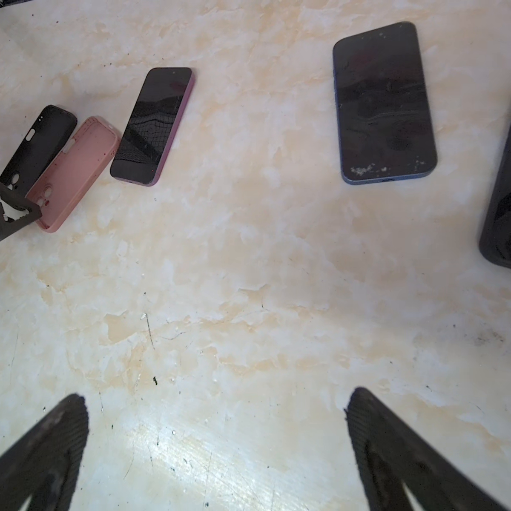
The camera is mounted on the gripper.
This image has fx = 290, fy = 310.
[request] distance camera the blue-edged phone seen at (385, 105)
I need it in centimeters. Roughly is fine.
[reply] 25 centimeters.
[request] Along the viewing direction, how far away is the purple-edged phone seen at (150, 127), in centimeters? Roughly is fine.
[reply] 35 centimeters.
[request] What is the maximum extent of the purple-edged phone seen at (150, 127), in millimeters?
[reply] 148 millimeters.
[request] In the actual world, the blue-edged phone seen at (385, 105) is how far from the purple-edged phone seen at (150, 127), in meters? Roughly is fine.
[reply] 0.25 meters.
